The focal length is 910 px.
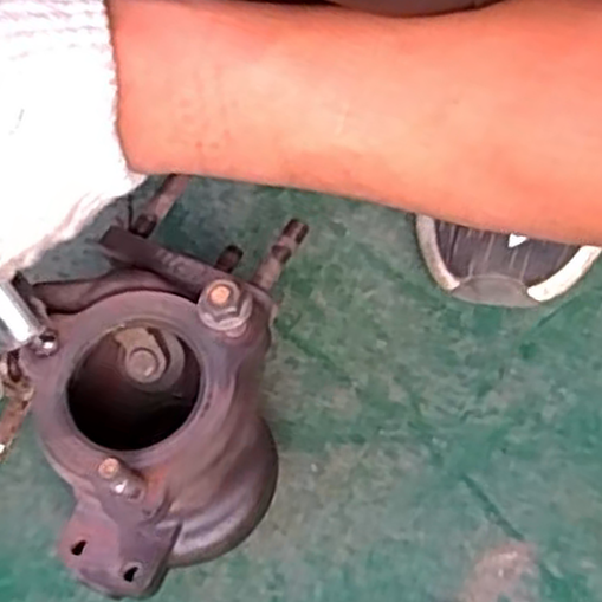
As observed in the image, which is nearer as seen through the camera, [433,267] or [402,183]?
[402,183]

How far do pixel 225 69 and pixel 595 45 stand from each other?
12.0cm

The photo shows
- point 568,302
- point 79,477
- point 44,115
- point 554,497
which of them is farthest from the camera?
point 568,302

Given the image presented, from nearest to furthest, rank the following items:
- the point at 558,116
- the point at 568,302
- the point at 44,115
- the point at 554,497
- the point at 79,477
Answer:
the point at 558,116 < the point at 44,115 < the point at 79,477 < the point at 554,497 < the point at 568,302

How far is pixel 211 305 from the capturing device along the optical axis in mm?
346

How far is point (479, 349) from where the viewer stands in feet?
1.54

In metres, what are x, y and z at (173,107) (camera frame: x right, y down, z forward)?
(-0.043, -0.066, 0.311)

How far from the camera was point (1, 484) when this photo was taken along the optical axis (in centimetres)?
44.7

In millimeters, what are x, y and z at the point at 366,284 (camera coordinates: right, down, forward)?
(36, -9, 497)

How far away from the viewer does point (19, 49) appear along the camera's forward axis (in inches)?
11.88

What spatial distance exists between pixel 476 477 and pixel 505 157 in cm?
19.1

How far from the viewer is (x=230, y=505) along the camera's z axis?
38.9 centimetres

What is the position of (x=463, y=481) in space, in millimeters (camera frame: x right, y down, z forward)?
(77, 86, 428)

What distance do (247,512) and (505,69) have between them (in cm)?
21.8

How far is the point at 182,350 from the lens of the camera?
0.41m

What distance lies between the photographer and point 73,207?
1.101 ft

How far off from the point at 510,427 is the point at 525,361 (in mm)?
39

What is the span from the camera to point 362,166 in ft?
1.00

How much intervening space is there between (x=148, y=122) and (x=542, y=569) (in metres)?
0.26

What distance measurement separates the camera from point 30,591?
0.42 metres

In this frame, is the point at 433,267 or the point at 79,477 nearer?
the point at 79,477
